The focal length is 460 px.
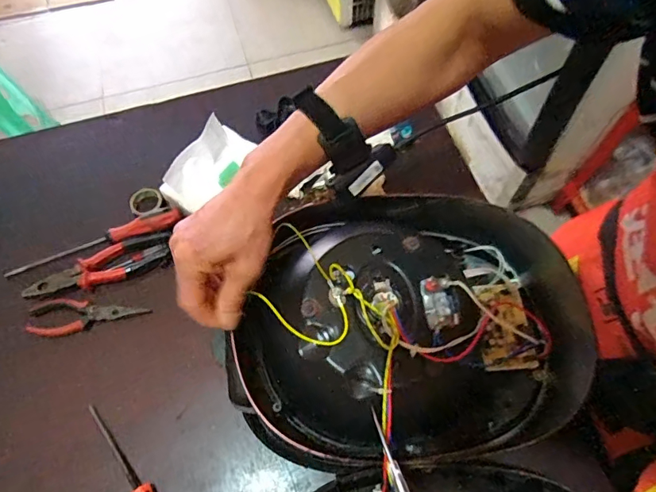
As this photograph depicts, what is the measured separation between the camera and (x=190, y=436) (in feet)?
1.796

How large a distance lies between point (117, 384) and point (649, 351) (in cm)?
60.5

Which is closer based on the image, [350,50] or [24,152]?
[24,152]

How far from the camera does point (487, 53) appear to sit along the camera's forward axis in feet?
1.257

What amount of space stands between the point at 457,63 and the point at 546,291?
30.9 centimetres

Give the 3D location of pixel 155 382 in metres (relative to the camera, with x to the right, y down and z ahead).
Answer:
(-0.226, 0.179, 0.598)

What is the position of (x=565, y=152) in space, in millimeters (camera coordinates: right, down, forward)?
(663, -260, 1274)

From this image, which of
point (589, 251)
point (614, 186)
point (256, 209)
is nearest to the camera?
point (256, 209)

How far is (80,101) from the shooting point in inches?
68.12

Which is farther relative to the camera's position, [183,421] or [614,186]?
[614,186]

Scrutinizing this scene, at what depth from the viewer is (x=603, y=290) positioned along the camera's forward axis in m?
0.441

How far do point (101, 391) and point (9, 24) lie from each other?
81.00 inches

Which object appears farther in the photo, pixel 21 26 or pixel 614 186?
pixel 21 26

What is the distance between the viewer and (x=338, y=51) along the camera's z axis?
1.890m

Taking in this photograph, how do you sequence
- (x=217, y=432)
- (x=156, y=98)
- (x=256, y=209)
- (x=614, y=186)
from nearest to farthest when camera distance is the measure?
1. (x=256, y=209)
2. (x=217, y=432)
3. (x=614, y=186)
4. (x=156, y=98)

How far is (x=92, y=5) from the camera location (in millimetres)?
2018

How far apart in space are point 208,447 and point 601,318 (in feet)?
1.468

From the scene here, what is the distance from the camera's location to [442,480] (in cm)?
46.7

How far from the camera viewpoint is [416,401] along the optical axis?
52.8 cm

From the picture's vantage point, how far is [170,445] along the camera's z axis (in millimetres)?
545

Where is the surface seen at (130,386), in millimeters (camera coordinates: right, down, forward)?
(-262, 187, 608)

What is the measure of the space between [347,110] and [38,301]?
49.6 centimetres

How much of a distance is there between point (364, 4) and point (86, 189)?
146.0cm
